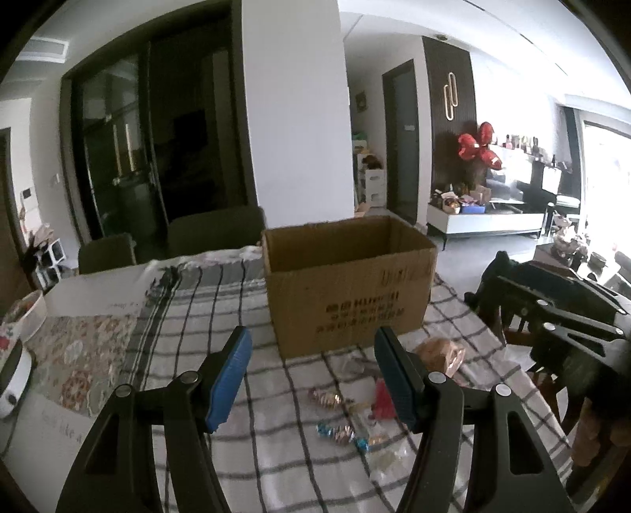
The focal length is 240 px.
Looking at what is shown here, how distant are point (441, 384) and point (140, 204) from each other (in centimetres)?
188.9

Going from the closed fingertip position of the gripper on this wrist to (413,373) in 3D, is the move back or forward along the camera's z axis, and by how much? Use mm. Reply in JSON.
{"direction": "back", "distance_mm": 54}

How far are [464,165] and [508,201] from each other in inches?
35.97

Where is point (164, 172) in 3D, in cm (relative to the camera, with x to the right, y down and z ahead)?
(-100.4, -64.9, 132.5)

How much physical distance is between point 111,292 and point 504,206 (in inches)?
139.04

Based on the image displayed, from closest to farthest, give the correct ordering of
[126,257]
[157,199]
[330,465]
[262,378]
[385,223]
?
[330,465]
[262,378]
[385,223]
[126,257]
[157,199]

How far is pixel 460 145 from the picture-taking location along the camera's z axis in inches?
78.75

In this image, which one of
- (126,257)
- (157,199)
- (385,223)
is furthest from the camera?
(157,199)

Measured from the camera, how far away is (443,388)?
2.60 inches

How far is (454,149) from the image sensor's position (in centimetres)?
204.1

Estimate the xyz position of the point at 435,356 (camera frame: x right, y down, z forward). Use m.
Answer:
(0.165, 0.119, 0.281)

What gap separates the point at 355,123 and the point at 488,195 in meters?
2.88

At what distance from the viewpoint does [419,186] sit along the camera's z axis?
8.098 feet

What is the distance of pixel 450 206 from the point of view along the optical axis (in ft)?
6.43

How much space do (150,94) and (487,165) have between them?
3009mm

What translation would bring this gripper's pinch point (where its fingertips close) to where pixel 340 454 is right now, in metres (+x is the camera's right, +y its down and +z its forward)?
(0.031, 0.169, 0.076)

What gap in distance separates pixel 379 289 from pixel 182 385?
26.9cm

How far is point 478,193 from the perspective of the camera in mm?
2054

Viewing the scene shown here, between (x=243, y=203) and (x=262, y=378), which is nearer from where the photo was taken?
(x=262, y=378)

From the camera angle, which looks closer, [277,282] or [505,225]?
[277,282]

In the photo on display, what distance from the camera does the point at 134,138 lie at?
3.739ft

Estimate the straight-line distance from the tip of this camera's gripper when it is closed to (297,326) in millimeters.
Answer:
184

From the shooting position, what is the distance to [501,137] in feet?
6.37

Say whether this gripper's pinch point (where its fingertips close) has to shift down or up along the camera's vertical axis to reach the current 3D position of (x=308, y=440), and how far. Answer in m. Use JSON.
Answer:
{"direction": "down", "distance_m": 0.161}

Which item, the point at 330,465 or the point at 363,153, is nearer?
the point at 330,465

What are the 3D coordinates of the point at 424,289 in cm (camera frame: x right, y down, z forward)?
(16.0, 3.0, 32.1)

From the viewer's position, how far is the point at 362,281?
0.29m
